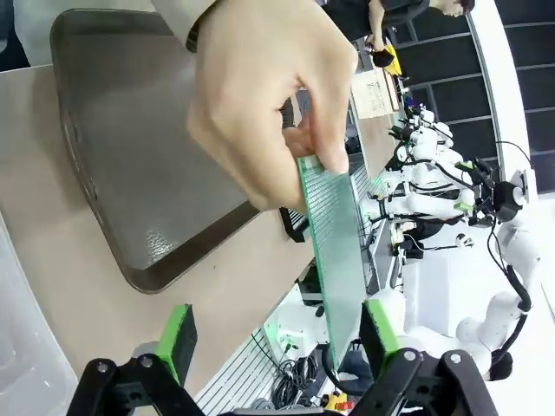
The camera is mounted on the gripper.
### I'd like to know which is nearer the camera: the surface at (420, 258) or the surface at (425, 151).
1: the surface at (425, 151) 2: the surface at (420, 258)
1: the surface at (425, 151)

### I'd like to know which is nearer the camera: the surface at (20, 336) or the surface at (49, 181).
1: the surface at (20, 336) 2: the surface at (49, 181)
1: the surface at (20, 336)

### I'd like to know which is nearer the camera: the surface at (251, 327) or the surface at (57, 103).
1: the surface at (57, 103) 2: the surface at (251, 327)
1: the surface at (57, 103)

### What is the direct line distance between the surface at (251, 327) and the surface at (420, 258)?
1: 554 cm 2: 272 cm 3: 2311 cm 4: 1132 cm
2: 272 cm

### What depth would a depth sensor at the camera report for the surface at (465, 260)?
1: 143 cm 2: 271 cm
2: 271 cm

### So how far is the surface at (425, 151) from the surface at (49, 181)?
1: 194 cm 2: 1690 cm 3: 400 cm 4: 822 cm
1: 194 cm

